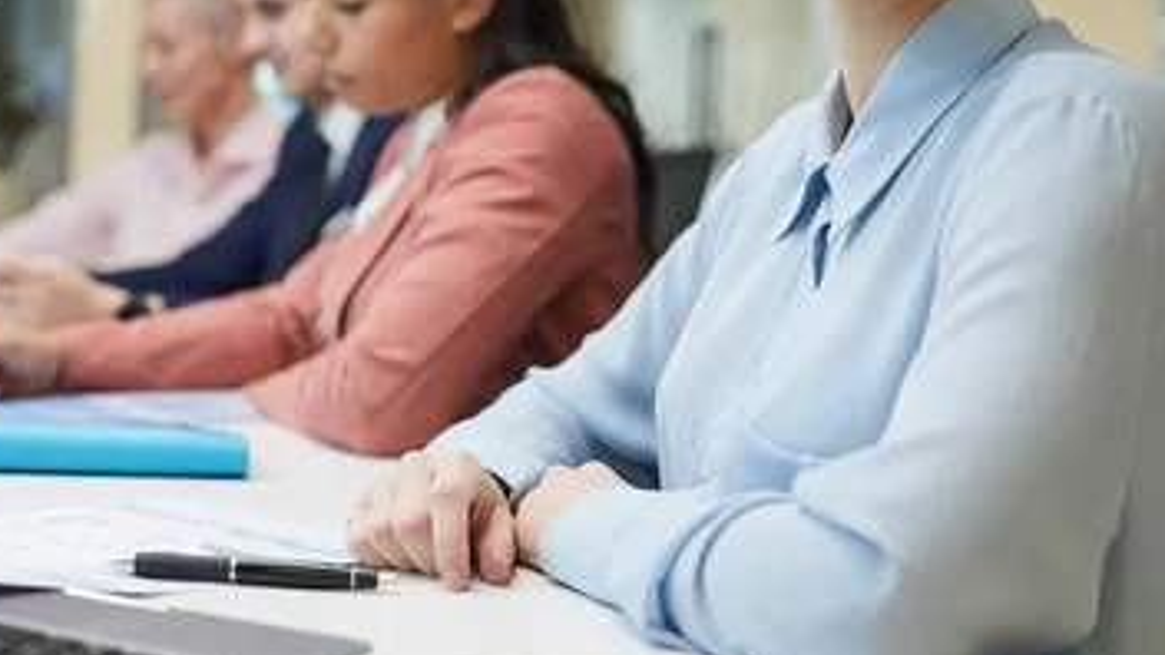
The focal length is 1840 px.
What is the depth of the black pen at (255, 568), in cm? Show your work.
Opposite edges: (132, 563), (380, 579)
Real span across the view ~ 13.6 cm
Apparent span = sqrt((380 - 132)**2 + (579 - 563)**2) = 249 px
Depth = focal length * real span / apparent span = 1840 * 13.6 / 249 = 100.5 cm
